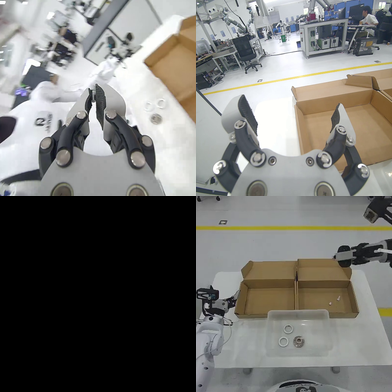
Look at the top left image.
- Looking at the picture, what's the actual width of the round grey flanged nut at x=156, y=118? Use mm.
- 56 millimeters
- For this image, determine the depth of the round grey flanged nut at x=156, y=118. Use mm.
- 487 millimeters
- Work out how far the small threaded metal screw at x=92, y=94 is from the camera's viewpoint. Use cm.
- 13 centimeters
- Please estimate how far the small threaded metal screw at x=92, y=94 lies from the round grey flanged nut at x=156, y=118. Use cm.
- 48 centimeters
